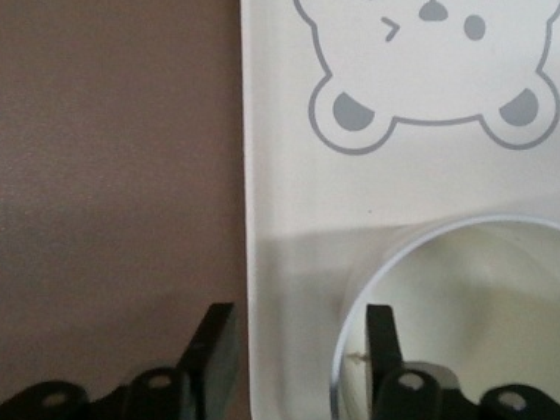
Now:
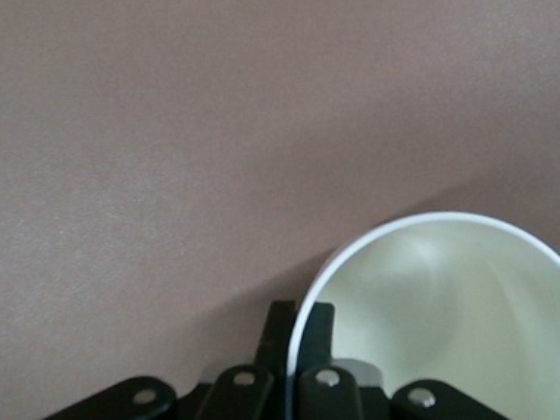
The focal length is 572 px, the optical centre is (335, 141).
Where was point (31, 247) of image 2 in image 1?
out of view
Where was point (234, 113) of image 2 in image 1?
out of view
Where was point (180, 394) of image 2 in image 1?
on the gripper
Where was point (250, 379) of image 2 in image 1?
on the gripper
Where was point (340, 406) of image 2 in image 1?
on the gripper
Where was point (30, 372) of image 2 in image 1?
out of view
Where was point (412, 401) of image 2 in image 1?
on the gripper
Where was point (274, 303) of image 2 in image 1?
on the gripper
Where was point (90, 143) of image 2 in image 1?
out of view
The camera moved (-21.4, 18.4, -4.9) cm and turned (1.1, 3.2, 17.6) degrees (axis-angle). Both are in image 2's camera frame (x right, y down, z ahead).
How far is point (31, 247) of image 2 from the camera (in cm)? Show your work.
Match in image 1: out of view, so can't triangulate
Depth: about 21.0 cm
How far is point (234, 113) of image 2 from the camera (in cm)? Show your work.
Match in image 1: out of view, so can't triangulate
Depth: about 22.1 cm
